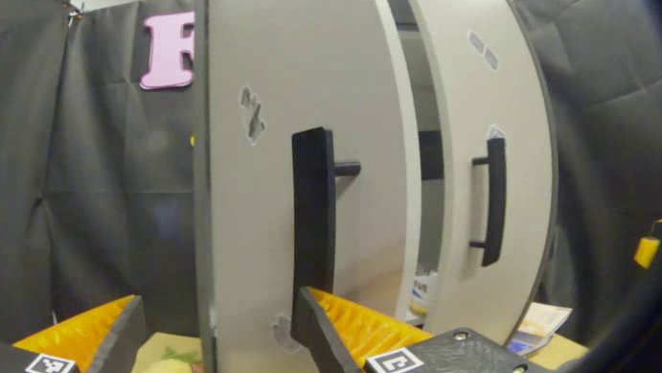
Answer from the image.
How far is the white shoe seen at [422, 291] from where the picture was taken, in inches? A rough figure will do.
17 in
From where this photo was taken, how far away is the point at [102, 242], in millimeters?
778 mm
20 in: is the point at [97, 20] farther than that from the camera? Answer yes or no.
Yes
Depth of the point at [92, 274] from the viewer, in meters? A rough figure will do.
0.76 m
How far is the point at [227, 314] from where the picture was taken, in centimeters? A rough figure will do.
36 cm
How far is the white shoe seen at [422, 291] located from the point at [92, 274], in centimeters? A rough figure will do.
98 cm
